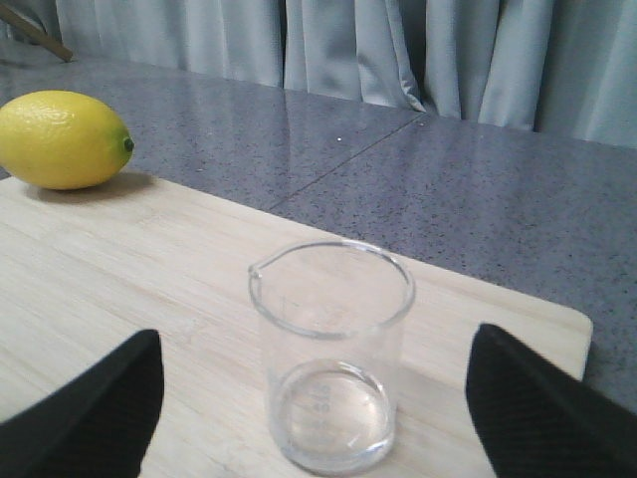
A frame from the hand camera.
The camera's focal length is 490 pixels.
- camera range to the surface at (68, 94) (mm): 312
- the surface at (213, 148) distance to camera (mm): 459
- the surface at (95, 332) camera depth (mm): 211
